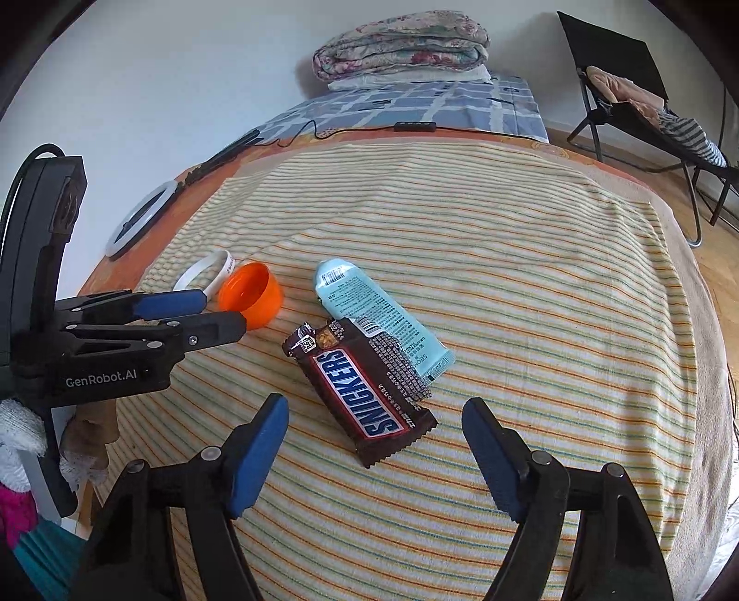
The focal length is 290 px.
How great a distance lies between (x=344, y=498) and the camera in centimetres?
11.9

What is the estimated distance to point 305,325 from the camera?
15.5cm

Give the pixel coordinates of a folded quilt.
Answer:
(402, 44)

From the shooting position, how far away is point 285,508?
0.12 meters

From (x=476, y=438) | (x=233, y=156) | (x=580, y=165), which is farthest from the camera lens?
(x=233, y=156)

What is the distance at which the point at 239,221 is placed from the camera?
0.907ft

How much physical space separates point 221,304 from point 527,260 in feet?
0.71

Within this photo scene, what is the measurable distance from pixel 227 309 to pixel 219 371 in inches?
1.73

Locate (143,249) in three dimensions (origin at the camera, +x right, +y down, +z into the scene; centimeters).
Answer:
(-41.4, -13.1, 38.2)

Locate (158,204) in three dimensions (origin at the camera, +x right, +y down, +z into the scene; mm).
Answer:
(-451, -247, 439)

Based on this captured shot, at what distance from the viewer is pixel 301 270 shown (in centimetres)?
20.9

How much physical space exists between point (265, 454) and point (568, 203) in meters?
0.28

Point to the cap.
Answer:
(251,296)

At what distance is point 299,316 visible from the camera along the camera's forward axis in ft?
0.61

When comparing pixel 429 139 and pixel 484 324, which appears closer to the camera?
pixel 484 324

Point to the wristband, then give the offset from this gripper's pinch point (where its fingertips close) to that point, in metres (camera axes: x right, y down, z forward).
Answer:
[208,273], offset (-0.157, -0.082, 0.108)

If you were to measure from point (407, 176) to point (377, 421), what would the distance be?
0.23m

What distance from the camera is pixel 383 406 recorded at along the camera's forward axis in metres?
0.13

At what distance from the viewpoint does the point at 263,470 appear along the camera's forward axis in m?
0.08

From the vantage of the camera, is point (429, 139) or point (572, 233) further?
point (429, 139)

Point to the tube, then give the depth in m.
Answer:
(379,315), 0.165 m
